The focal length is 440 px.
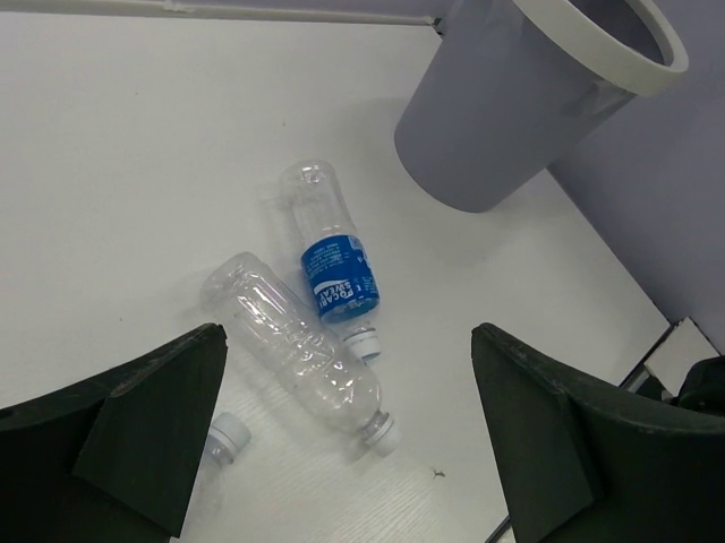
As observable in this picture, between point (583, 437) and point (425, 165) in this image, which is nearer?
point (583, 437)

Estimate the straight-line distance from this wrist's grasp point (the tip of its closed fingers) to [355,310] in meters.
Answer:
0.268

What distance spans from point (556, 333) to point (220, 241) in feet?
1.431

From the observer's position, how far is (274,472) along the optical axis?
1.167 ft

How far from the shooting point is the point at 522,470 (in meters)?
0.099

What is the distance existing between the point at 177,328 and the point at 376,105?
1.473 ft

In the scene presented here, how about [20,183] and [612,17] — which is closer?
[20,183]

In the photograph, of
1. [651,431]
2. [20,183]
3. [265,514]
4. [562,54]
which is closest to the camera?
[651,431]

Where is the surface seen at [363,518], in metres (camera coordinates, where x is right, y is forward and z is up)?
(-0.002, 0.368, -0.201)

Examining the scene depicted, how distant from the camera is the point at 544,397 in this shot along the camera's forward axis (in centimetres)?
8.6

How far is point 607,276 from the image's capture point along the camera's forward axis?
70.4 cm

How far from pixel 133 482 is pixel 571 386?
0.297ft

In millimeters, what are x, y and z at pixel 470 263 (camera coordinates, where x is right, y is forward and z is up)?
(137, 578, 19)

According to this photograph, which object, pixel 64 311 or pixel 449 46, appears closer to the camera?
pixel 64 311

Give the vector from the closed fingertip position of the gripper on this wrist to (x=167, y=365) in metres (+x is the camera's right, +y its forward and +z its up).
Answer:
(-0.042, -0.044, -0.005)

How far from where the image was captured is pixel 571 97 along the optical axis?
44.9 cm

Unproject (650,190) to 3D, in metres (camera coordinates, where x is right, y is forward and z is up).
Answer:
(0.476, 0.733, 0.146)

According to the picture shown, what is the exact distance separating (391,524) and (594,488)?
356 millimetres

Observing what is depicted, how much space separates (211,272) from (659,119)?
0.711 m

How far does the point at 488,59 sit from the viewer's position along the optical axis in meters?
0.464

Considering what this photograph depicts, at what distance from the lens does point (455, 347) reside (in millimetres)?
498

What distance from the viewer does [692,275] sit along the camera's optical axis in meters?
0.727

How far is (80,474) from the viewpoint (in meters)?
0.074

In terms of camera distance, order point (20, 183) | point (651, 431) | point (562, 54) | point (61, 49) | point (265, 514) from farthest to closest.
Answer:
point (61, 49) > point (562, 54) > point (20, 183) > point (265, 514) > point (651, 431)

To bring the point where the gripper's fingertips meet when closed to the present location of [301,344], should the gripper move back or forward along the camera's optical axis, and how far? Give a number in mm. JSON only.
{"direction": "forward", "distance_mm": 234}

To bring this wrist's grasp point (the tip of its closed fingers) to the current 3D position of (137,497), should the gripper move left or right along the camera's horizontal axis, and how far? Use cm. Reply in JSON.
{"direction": "left", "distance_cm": 4.2}

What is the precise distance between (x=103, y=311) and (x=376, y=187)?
0.343m
